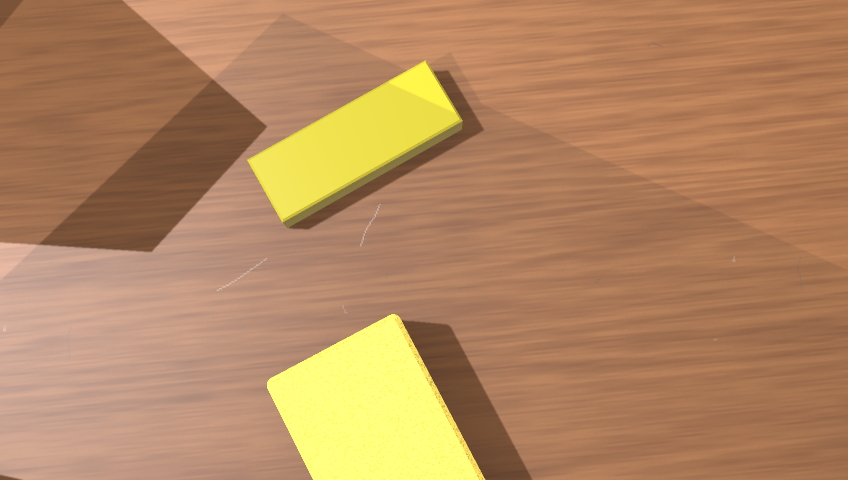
The distance between the lens and the block seen at (x=356, y=144) is 39.6 cm.
The camera sees the point at (x=310, y=377) at a depth of 36.5 cm.
Looking through the camera, the point at (x=725, y=322) is about 40.1 cm away.
By my estimate, the point at (x=821, y=194) is 40.9 cm from the camera.
